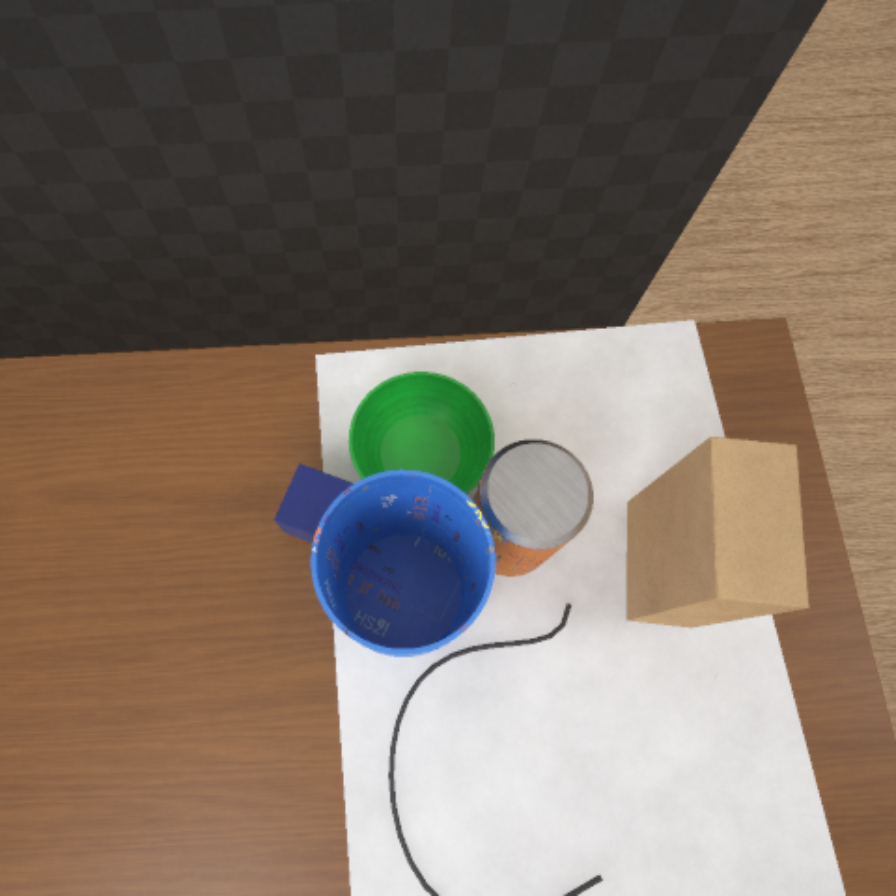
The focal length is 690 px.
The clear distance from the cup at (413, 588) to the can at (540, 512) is 0.9 cm.
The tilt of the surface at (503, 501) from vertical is 90 deg.
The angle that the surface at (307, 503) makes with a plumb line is 90 deg.
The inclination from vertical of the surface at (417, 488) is 0 deg.
